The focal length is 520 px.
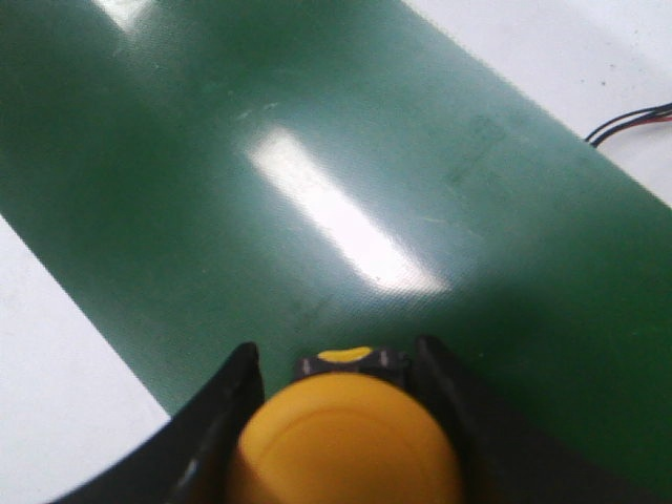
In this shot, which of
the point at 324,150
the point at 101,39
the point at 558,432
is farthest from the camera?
the point at 101,39

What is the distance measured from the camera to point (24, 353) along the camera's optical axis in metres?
0.252

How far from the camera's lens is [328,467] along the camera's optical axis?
80mm

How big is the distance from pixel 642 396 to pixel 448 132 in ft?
0.296

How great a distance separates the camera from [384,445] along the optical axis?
0.081 metres

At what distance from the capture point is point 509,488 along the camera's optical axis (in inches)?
2.47

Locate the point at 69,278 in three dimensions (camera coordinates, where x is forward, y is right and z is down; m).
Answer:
(0.175, -0.088, 0.013)

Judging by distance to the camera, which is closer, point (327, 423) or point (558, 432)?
point (327, 423)

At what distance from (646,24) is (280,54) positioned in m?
0.164

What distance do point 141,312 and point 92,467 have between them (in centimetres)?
11.6

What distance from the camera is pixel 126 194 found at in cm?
17.7

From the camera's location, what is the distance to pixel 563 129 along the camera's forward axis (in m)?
0.153

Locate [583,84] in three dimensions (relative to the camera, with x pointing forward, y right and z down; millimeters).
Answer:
(225, 108, -67)

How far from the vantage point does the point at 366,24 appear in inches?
6.66

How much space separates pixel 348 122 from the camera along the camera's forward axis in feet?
0.542

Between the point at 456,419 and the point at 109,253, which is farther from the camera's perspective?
the point at 109,253

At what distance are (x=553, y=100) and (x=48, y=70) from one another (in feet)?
0.666

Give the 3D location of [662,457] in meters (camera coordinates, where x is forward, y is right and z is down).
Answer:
(0.137, 0.086, 0.057)

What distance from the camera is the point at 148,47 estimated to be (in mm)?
183

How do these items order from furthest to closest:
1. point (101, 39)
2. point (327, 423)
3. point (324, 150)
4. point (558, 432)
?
point (101, 39) → point (324, 150) → point (558, 432) → point (327, 423)

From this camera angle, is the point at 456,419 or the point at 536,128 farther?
the point at 536,128

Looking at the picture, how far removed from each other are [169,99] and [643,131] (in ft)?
0.626

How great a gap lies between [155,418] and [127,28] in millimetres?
164
